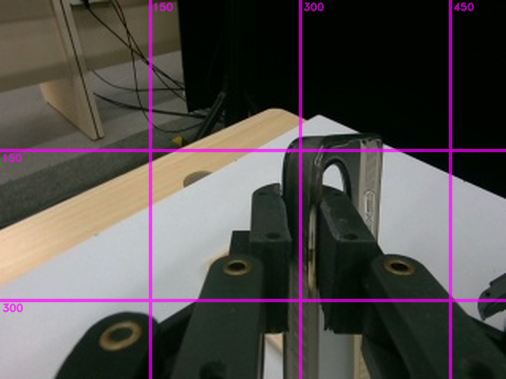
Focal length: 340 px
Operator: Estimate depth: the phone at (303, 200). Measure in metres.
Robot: The distance from the camera to the phone at (303, 200) is 0.10 m.
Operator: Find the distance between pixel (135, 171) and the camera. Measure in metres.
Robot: The distance from the camera to pixel (135, 171) is 0.48 m.
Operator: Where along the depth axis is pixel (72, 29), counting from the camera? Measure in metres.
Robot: Pixel (72, 29) appears at a camera distance of 1.36 m.
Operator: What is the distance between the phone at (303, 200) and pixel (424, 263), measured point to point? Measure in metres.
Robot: The distance separating the phone at (303, 200) and pixel (424, 263) is roughly 0.31 m.
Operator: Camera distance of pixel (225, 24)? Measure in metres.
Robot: The distance from the camera to pixel (225, 24) comes out to 1.31 m.
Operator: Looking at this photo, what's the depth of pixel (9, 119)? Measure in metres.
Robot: The distance from the camera to pixel (9, 119) comes out to 1.81 m.
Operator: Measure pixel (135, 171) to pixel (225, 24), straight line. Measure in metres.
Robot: Pixel (135, 171) and pixel (225, 24) are 1.03 m apart.
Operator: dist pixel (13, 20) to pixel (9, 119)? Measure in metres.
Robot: The segment joining pixel (13, 20) and pixel (9, 119) has a length of 0.74 m.
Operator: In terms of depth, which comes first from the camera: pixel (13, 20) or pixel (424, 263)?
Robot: Checking pixel (13, 20) against pixel (424, 263), the one with less depth is pixel (424, 263).
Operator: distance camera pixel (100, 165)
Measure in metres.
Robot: The photo places pixel (100, 165) at a depth of 1.55 m.
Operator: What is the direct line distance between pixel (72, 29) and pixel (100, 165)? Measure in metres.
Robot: The straight-line distance between pixel (72, 29) and pixel (100, 165) is 0.55 m.
